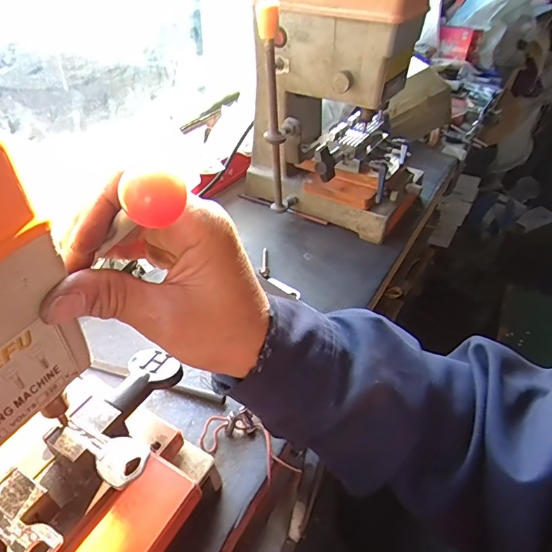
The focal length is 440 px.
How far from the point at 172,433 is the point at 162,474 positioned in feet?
0.136

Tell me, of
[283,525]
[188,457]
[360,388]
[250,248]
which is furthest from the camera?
[283,525]

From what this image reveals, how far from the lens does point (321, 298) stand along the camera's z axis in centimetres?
49.4

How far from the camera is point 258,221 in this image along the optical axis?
592mm

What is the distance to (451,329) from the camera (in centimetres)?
118.8

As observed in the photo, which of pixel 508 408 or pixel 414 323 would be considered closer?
pixel 508 408

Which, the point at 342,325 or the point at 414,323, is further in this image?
the point at 414,323

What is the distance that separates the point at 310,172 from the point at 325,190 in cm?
2.9

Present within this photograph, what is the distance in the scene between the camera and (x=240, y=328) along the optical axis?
223 millimetres

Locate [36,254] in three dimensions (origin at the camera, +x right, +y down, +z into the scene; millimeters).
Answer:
(-98, -9, 181)

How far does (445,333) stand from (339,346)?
3.399 feet

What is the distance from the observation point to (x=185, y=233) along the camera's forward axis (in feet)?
0.680

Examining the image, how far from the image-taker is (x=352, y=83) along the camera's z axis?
18.34 inches

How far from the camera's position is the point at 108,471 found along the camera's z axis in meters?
0.242

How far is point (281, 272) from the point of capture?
20.42 inches

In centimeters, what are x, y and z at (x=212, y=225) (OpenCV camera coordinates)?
(-3.0, -2.4, 20.9)

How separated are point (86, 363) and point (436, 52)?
2.258 ft

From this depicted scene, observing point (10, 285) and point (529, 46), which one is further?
point (529, 46)

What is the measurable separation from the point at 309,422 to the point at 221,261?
116 millimetres

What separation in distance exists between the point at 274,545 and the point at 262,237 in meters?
0.738

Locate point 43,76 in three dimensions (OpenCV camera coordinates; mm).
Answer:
(-254, -217, 483)

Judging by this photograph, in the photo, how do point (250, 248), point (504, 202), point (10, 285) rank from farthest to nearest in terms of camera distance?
1. point (504, 202)
2. point (250, 248)
3. point (10, 285)

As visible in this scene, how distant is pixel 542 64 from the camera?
650 millimetres
